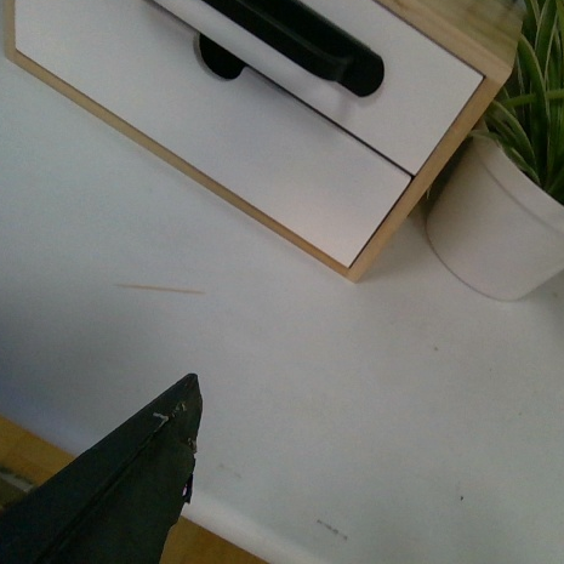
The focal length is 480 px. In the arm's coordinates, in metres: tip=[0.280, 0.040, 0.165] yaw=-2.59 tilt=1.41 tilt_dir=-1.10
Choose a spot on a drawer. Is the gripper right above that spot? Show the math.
Drawer: pixel (419, 84)
Going straight down, the gripper lands: below the image
Gap right in the image ≈ 0.038 m
Gap up in the image ≈ 0.248 m
Image right, in the arm's axes = (cos(yaw), sin(yaw)) = (cos(-2.59), sin(-2.59)) = (-0.852, -0.524)
Image up, in the arm's axes = (-sin(yaw), cos(yaw)) = (0.524, -0.852)
Move = gap right · image right + gap up · image up = 0.038 · (-0.852, -0.524) + 0.248 · (0.524, -0.852) = (0.098, -0.231) m
Goal = tip + move = (0.280, 0.040) + (0.098, -0.231) = (0.378, -0.191) m
Distance to move = √(0.098² + (-0.231)²) = 0.251 m
Lined up (within 0.02 m)? 0.251 ≥ 0.02, so no
